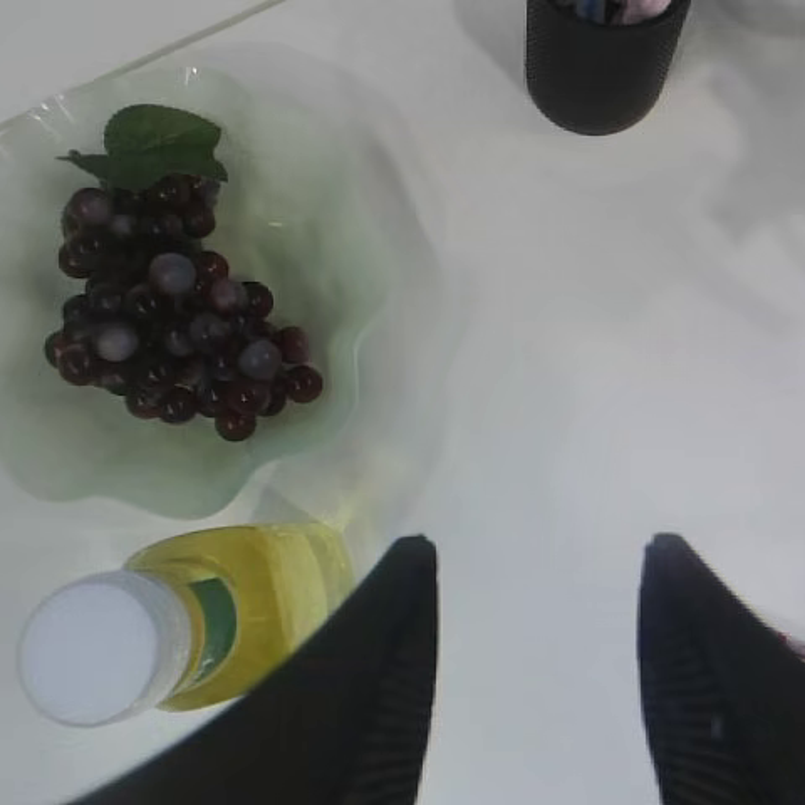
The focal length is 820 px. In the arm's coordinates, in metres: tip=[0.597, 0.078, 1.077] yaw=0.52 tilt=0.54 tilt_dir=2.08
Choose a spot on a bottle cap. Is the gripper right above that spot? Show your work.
Bottle cap: at (108, 644)
Spot straight below the gripper: (525, 538)
Error right in the image ≈ -0.113 m
Error up in the image ≈ -0.024 m
Image right, in the arm's axes = (cos(yaw), sin(yaw)) = (cos(0.52), sin(0.52)) = (0.868, 0.497)
Image up, in the arm's axes = (-sin(yaw), cos(yaw)) = (-0.497, 0.868)
Move = error right × image right + error up × image up = -0.113 × (0.868, 0.497) + (-0.024) × (-0.497, 0.868) = (-0.086, -0.077) m
Goal = tip + move = (0.597, 0.078) + (-0.086, -0.077) = (0.511, 0.001) m
Distance to move = √((-0.086)² + (-0.077)²) = 0.115 m
Lined up (within 0.02 m)? 0.115 ≥ 0.02, so no
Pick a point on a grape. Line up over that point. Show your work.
Grape: at (114, 342)
Spot straight below the gripper: (525, 538)
Error right in the image ≈ -0.181 m
Error up in the image ≈ 0.084 m
Image right, in the arm's axes = (cos(yaw), sin(yaw)) = (cos(0.52), sin(0.52)) = (0.868, 0.497)
Image up, in the arm's axes = (-sin(yaw), cos(yaw)) = (-0.497, 0.868)
Move = error right × image right + error up × image up = -0.181 × (0.868, 0.497) + 0.084 × (-0.497, 0.868) = (-0.199, -0.017) m
Goal = tip + move = (0.597, 0.078) + (-0.199, -0.017) = (0.398, 0.061) m
Distance to move = √((-0.199)² + (-0.017)²) = 0.200 m
Lined up before the move (within 0.02 m)? 0.200 ≥ 0.02, so no
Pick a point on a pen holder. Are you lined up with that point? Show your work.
Pen holder: at (596, 76)
Spot straight below the gripper: (525, 538)
Error right in the image ≈ 0.032 m
Error up in the image ≈ 0.226 m
Image right, in the arm's axes = (cos(yaw), sin(yaw)) = (cos(0.52), sin(0.52)) = (0.868, 0.497)
Image up, in the arm's axes = (-sin(yaw), cos(yaw)) = (-0.497, 0.868)
Move = error right × image right + error up × image up = 0.032 × (0.868, 0.497) + 0.226 × (-0.497, 0.868) = (-0.085, 0.212) m
Goal = tip + move = (0.597, 0.078) + (-0.085, 0.212) = (0.512, 0.290) m
Distance to move = √((-0.085)² + 0.212²) = 0.228 m
Lined up (within 0.02 m)? 0.228 ≥ 0.02, so no
